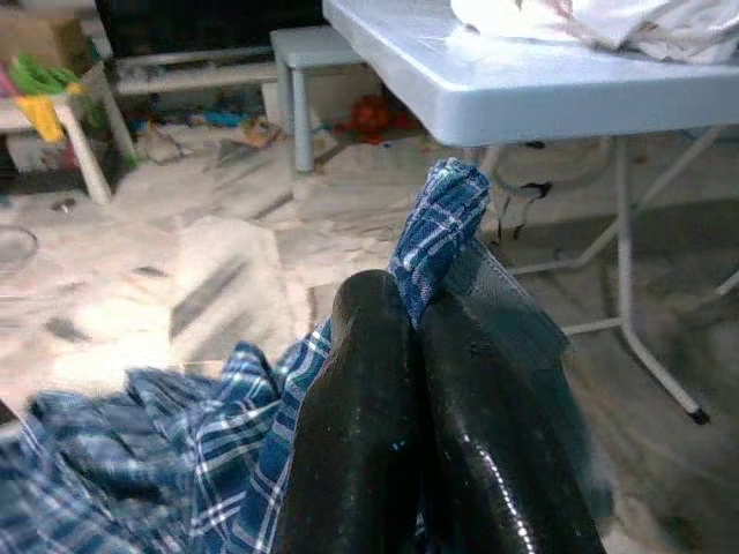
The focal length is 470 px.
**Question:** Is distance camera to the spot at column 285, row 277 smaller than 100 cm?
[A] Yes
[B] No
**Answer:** [B] No

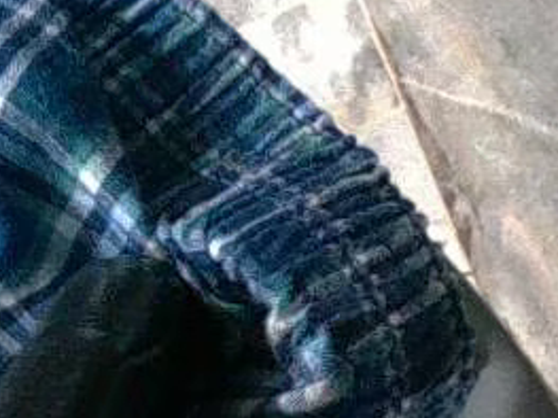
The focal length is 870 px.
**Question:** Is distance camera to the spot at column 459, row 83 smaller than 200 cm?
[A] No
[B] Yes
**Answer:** [B] Yes

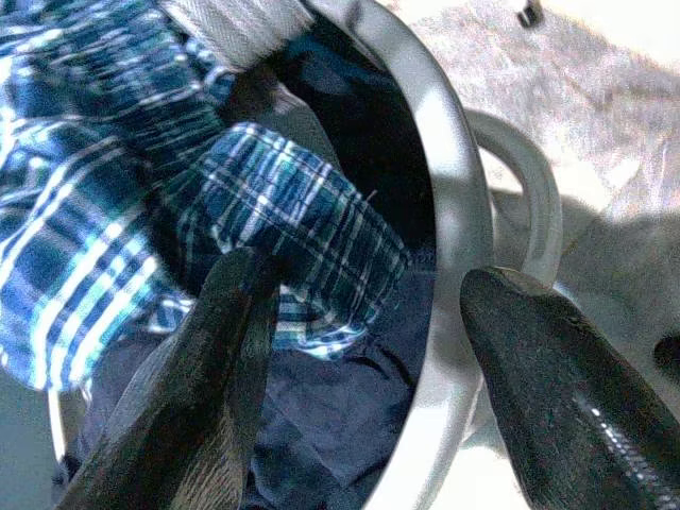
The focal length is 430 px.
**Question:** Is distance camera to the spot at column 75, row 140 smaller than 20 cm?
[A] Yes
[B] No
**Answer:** [A] Yes

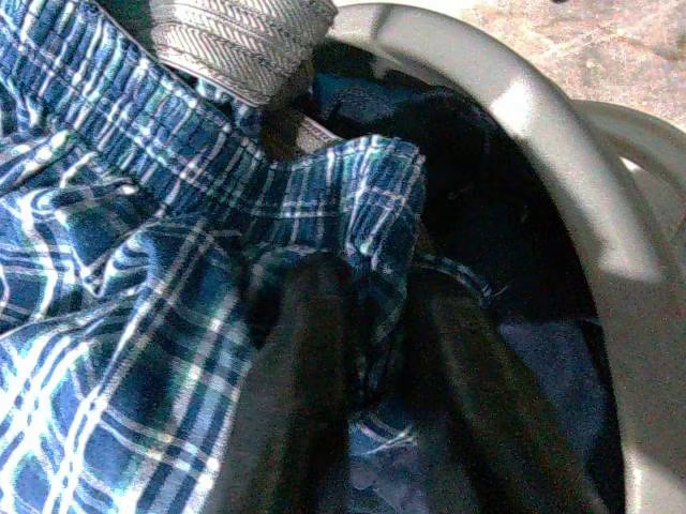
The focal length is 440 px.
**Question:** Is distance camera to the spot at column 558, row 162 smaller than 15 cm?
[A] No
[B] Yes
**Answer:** [B] Yes

